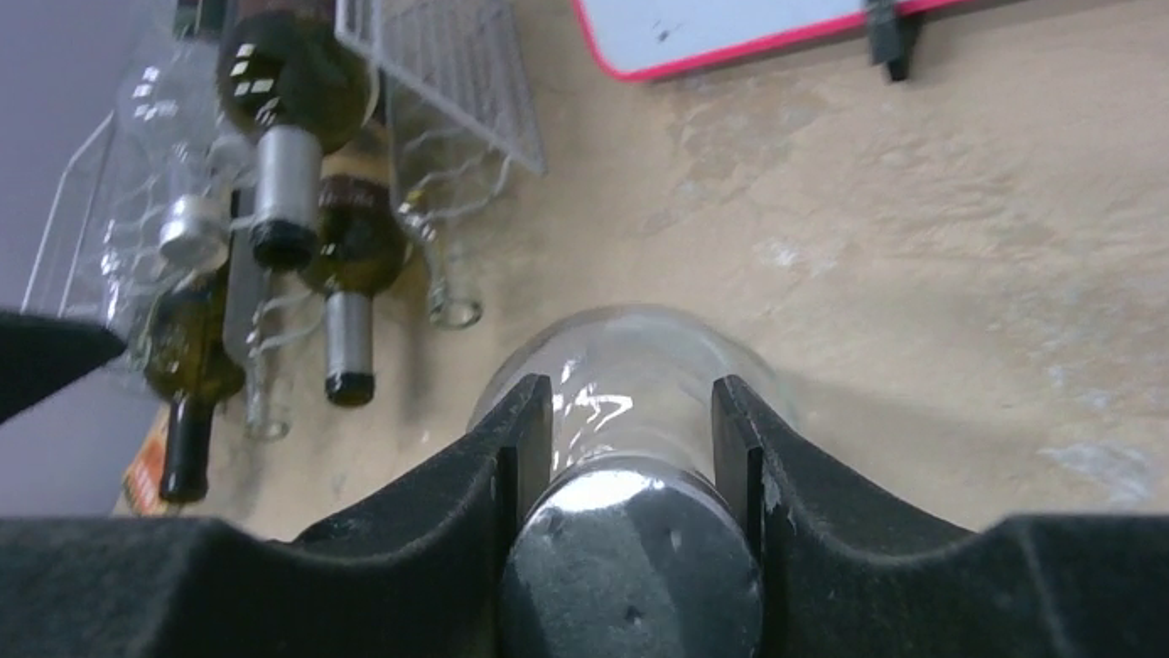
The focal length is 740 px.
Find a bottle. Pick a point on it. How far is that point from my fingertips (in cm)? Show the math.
Where the fingertips would meet: pixel (633, 389), depth ≈ 15.0 cm
Bottle: pixel (297, 83), depth ≈ 36.0 cm
Forward = object depth - fingertip depth = 36.0 - 15.0 = 21.0 cm
Right of the fingertips ≈ -16.8 cm
Down from the fingertips ≈ -12.9 cm
Distance = sqrt(forward^2 + right^2 + down^2) = sqrt(21.0^2 + (-16.8)^2 + (-12.9)^2) = 29.8 cm
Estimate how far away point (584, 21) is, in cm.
42.1
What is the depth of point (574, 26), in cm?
51.3
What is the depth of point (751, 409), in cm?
12.1
